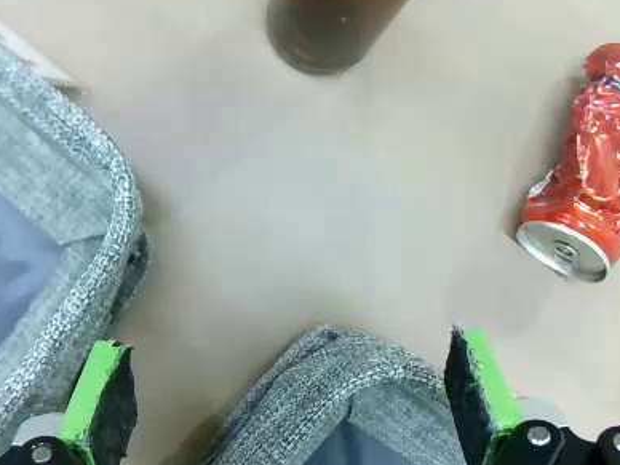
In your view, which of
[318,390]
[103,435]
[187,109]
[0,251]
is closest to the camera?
[103,435]

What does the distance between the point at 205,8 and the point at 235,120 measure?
5.9 cm

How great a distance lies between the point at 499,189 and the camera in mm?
292

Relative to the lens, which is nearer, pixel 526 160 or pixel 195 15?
pixel 195 15

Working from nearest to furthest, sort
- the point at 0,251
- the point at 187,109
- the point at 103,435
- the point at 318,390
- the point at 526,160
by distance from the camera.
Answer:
the point at 103,435 < the point at 318,390 < the point at 0,251 < the point at 187,109 < the point at 526,160

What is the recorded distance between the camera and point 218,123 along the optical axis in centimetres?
26.4

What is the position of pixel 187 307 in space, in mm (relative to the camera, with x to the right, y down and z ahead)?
(-55, 34, 255)

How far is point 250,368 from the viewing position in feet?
0.851

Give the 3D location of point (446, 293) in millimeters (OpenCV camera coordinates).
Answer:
(68, 30, 282)

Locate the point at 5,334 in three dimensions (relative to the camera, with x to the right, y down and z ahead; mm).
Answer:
(-135, 48, 232)

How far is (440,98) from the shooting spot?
0.288 metres

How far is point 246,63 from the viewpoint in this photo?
0.268 metres

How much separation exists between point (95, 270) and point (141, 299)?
3.92 inches

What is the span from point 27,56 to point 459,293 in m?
0.238

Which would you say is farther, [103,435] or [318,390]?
[318,390]

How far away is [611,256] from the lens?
0.254m

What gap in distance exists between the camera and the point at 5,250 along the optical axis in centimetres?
23.5

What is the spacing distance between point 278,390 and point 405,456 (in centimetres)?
7.8

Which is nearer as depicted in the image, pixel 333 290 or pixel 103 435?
pixel 103 435

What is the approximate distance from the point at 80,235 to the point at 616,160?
10.12 inches

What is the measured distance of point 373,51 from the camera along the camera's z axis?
0.926 feet

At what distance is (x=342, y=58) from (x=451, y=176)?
82 mm

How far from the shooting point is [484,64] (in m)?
0.295
